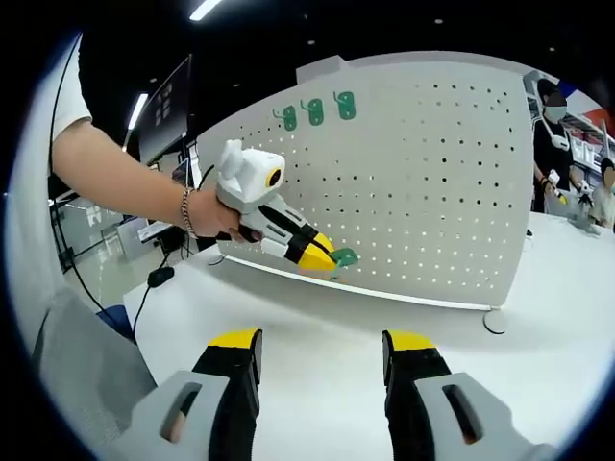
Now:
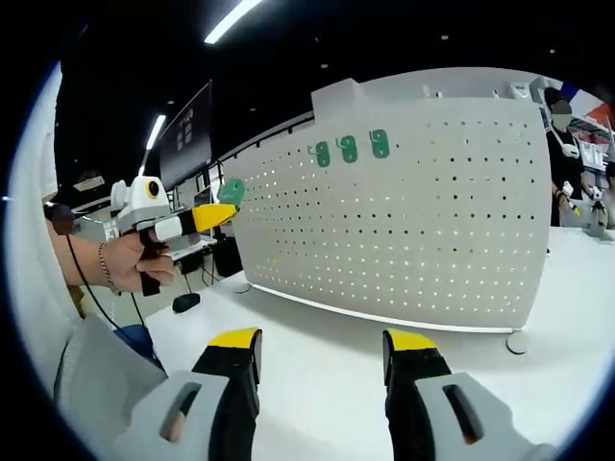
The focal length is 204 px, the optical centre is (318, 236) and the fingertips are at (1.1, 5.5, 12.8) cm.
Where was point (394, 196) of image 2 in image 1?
[361, 158]
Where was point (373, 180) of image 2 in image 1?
[340, 142]
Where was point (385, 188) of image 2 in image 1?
[353, 151]
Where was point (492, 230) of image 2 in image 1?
[468, 198]
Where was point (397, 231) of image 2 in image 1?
[365, 196]
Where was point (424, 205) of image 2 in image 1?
[393, 168]
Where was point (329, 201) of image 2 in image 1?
[294, 164]
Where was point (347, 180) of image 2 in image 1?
[313, 143]
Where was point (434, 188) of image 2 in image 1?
[404, 151]
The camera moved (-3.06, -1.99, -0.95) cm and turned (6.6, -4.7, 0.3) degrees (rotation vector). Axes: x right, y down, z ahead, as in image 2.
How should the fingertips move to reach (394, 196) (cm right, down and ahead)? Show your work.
In image 1: (361, 158)
Lens distortion: too large to triangulate
Depth by eye: about 28.5 cm
Right of the camera: about 11.4 cm
Down from the camera: about -5.9 cm
From the fingertips = (right, down, depth) - fingertips = (11.4, -5.9, 28.5) - (1.1, 5.5, 12.8) = (10.3, -11.4, 15.7) cm
Is that point where the fingertips would close? no
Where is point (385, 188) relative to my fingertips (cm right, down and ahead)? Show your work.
In image 1: (353, 151)
Lens distortion: too large to triangulate
Depth by eye: about 28.9 cm
Right of the camera: about 10.2 cm
Down from the camera: about -7.1 cm
From the fingertips = (right, down, depth) - fingertips = (10.2, -7.1, 28.9) - (1.1, 5.5, 12.8) = (9.1, -12.6, 16.1) cm
Is that point where the fingertips would close? no
